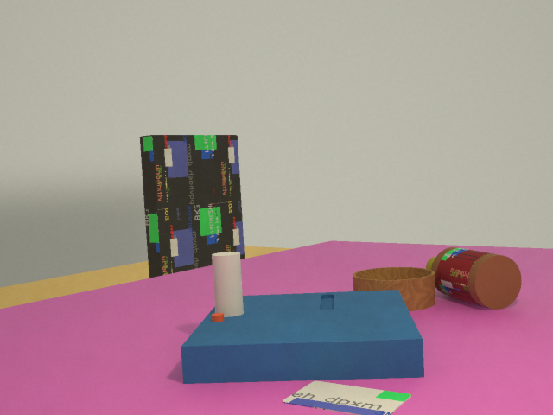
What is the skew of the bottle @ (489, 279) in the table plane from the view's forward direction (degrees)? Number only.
18
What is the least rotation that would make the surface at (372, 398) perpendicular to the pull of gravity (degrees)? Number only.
0
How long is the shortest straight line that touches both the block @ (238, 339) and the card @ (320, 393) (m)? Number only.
0.004
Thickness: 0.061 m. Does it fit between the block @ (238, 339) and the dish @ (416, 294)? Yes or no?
no
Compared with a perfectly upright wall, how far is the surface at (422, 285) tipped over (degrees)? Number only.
0
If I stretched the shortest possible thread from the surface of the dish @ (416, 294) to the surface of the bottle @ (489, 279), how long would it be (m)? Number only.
0.004
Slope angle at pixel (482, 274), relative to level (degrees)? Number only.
89
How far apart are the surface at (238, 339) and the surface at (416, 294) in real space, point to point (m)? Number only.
0.295
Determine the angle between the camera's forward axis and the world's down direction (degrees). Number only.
87
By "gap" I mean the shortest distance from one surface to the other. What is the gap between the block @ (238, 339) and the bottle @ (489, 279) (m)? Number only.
0.087
